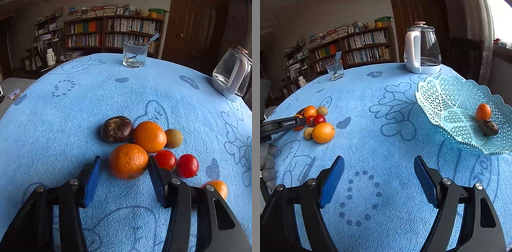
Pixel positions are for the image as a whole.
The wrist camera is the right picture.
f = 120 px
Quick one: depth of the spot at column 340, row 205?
Depth: 11.3 cm.
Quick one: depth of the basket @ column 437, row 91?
Depth: 23.5 cm.
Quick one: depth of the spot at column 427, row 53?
Depth: 35.3 cm.
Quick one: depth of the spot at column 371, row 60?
Depth: 164.9 cm.
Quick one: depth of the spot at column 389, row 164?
Depth: 15.6 cm.
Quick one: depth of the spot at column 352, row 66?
Depth: 178.6 cm.
